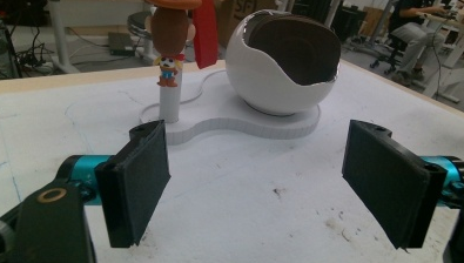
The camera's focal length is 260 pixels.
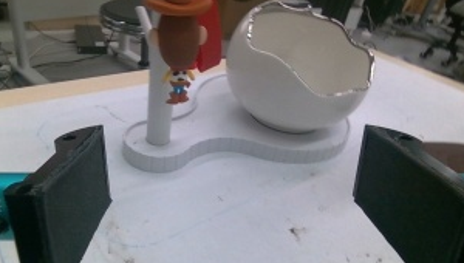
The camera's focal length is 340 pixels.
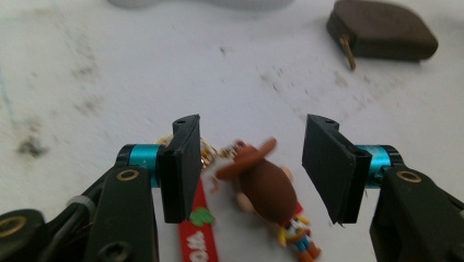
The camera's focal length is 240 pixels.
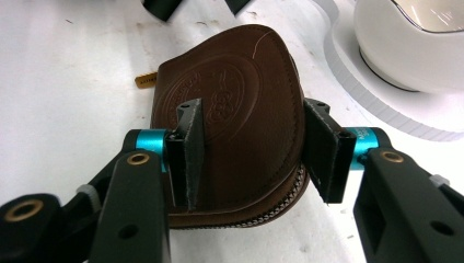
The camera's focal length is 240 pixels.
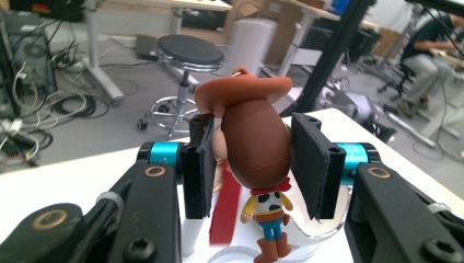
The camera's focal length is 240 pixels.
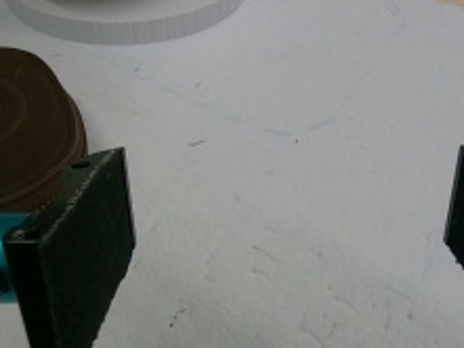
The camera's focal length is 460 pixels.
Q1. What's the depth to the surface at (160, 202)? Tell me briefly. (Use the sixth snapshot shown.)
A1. Approximately 7.9 inches.

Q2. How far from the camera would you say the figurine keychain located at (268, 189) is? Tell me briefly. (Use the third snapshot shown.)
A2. 5.1 inches or so.

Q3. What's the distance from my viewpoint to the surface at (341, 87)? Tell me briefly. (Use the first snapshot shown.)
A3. Looks like 19.4 inches.

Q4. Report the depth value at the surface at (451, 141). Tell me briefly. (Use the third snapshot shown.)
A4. Roughly 8.0 inches from the viewpoint.

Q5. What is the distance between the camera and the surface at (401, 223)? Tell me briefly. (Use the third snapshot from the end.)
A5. About 2.1 inches.

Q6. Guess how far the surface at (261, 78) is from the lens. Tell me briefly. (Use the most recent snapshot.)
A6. 10.4 inches or so.

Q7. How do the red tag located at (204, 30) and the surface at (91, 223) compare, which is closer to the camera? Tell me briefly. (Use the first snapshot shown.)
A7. The surface at (91, 223).

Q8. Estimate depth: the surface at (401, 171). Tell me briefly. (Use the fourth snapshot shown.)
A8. 2.6 inches, roughly.

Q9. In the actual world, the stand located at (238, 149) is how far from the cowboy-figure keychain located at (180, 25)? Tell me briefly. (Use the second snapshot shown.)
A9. approx 5.5 inches

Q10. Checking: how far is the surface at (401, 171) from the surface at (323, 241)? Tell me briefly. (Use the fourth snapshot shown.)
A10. Somewhere around 3.4 inches.

